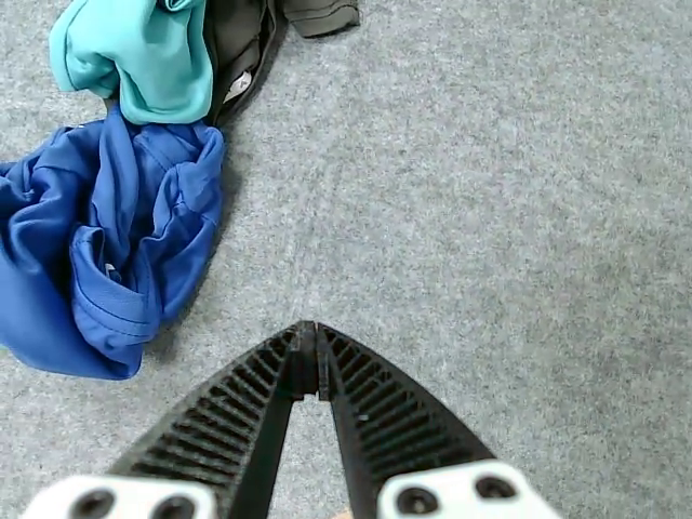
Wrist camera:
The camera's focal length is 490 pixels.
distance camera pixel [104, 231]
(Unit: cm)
27.2
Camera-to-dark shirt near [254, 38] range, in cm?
32.5
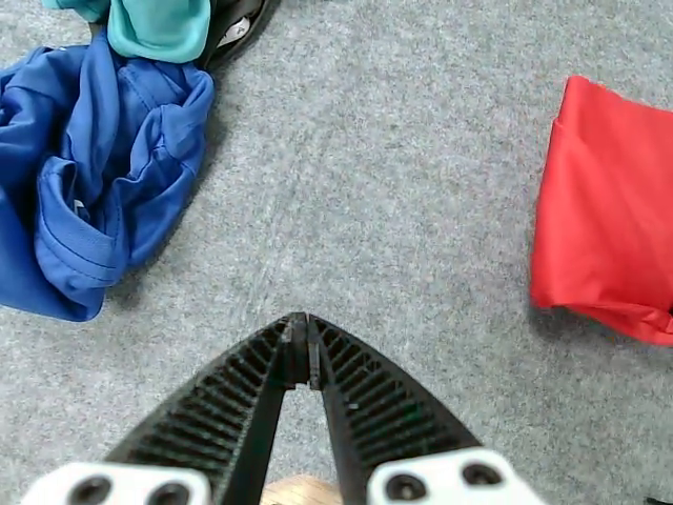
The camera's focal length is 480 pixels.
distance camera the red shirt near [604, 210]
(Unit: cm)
28.0
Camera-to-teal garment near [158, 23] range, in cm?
25.9
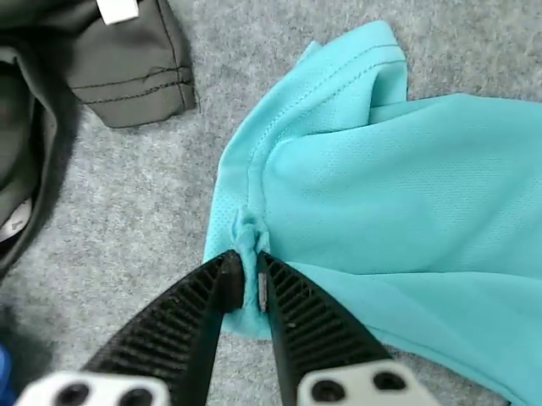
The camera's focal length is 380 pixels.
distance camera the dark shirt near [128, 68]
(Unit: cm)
16.0
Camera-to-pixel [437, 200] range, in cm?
14.8
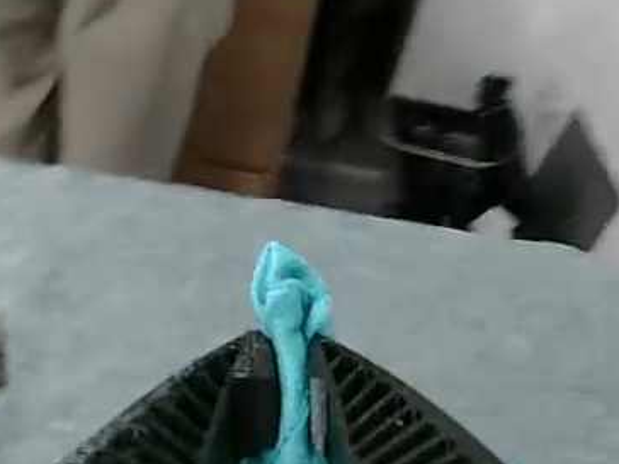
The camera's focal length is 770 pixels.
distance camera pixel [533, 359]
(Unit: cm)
52.9
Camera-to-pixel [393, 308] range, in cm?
54.9
